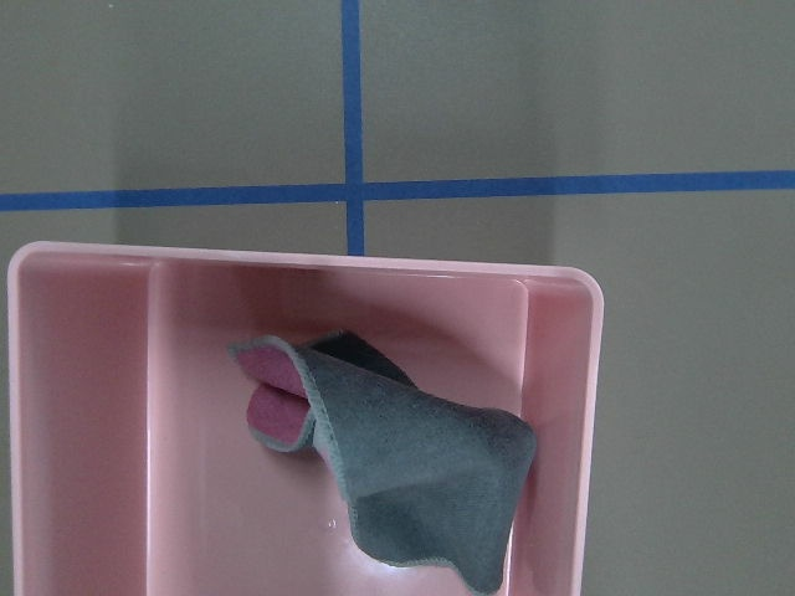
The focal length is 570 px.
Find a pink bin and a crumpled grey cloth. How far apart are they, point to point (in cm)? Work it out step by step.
Pink bin: pixel (73, 409), depth ≈ 27.9 cm
Crumpled grey cloth: pixel (411, 472), depth ≈ 27.7 cm
Difference across the image ≈ 16.7 cm
Depth difference = 27.9 - 27.7 = 0.2 cm
Distance = √(difference across the image² + depth difference²) = √(16.7² + 0.2²) = 16.7 cm
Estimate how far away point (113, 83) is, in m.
0.332
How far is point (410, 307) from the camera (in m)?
0.332
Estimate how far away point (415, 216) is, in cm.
33.1
